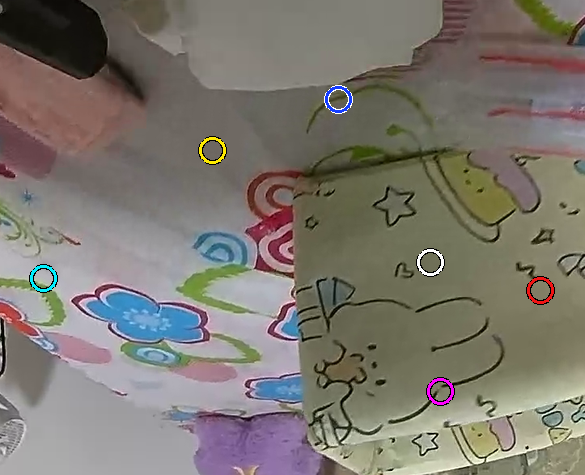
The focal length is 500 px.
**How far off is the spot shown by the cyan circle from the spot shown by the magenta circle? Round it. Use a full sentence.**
In the real scene, the spot shown by the magenta circle and the spot shown by the cyan circle are separated by 22 centimeters, point to point.

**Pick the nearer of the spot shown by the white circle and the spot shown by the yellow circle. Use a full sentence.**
For the spot shown by the white circle versus the spot shown by the yellow circle, closer to the camera is the spot shown by the white circle.

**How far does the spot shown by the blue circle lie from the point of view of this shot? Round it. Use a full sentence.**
The distance from the camera to the spot shown by the blue circle is 15 centimeters.

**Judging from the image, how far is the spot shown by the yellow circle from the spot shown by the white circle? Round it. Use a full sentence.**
Between the spot shown by the yellow circle and the spot shown by the white circle, the distance is 8 centimeters.

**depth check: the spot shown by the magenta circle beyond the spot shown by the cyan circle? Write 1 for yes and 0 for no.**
0

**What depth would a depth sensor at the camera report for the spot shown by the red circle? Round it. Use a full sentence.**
The depth of the spot shown by the red circle is 13 centimeters.

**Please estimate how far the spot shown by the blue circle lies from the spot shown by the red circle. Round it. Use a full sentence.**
In the real scene, the spot shown by the blue circle and the spot shown by the red circle are separated by 9 centimeters, point to point.

